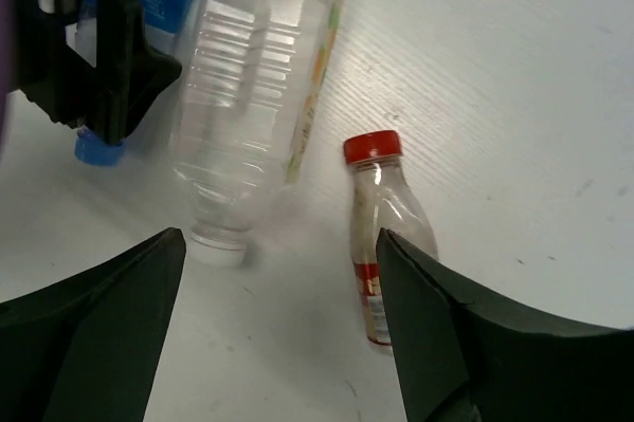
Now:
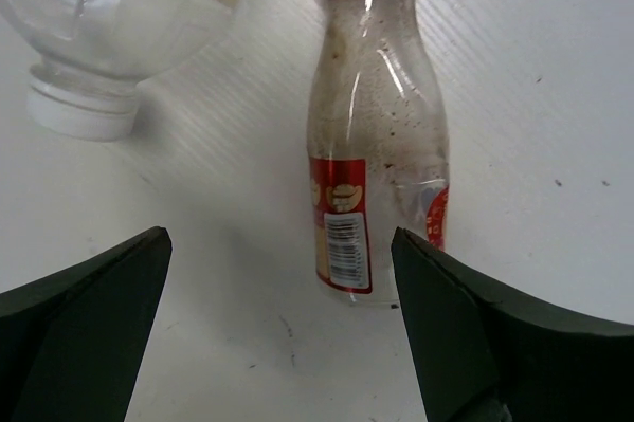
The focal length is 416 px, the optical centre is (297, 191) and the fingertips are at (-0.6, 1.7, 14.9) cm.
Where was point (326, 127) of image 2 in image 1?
[361, 245]
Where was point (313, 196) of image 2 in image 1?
[359, 287]
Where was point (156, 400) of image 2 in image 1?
out of view
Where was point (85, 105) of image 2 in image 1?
[219, 246]
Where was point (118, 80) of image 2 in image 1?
[236, 232]
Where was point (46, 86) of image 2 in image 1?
[200, 238]
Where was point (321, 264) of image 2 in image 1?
[370, 331]
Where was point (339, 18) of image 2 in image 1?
[360, 184]
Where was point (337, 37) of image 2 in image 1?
[359, 194]
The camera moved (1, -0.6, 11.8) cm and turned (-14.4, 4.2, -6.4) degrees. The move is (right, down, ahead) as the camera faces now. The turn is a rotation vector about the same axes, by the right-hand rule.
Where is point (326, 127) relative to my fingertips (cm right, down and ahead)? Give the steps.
Match in image 1: (361, 245)
Lens distortion: small
Corrected for the turn = (361, 245) rotated by (14.4, -4.2, 6.4) degrees = (329, 145)
Parallax in y = 145 - 127 = 18 px
Pixels from centre = 145 - 191 = -46 px
Depth = (focal length * move down - pixels from centre * move ahead) / parallax = (416 * (-0.6) - (-46) * 11.8) / 18 = (-249.6 - (-542.8)) / 18 = 293.2 / 18 = 16.3 cm
Right of the camera = (x - centre x) * depth / focal length = (326 - 297) * 16.3 / 416 = 1.1 cm
Down from the camera = (y - centre y) * depth / focal length = (127 - 191) * 16.3 / 416 = -2.5 cm
From the fingertips = (right, down, depth) - fingertips = (1.1, -2.5, 16.3) - (-0.6, 1.7, 14.9) = (1.7, -4.2, 1.4) cm
Between the fingers? no
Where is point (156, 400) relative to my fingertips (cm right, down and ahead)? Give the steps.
Match in image 1: out of view, so can't triangulate
Depth: about 26.5 cm
Right of the camera: about -9.1 cm
Down from the camera: about 13.5 cm
From the fingertips = (right, down, depth) - fingertips = (-9.1, 13.5, 26.5) - (-0.6, 1.7, 14.9) = (-8.5, 11.8, 11.6) cm
Between the fingers? no
